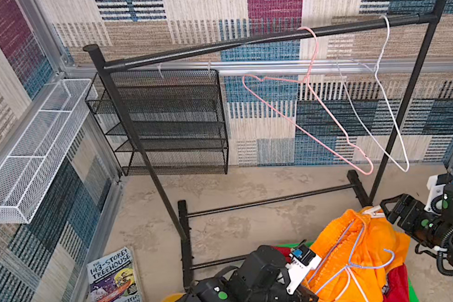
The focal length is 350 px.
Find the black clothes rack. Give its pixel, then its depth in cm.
(182, 229), 98.8 cm
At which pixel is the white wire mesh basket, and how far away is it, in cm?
(61, 111), 90.9 cm
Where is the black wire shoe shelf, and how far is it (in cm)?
(178, 115), 111.2 cm
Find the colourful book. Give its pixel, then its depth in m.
(114, 292), 0.921 m
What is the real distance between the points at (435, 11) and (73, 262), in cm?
106.3
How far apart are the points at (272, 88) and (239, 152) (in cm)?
26.8
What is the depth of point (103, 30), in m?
0.884
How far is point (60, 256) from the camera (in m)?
0.938
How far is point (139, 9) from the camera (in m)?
0.847
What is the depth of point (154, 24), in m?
0.873
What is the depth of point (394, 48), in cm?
94.5
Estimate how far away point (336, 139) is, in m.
1.191
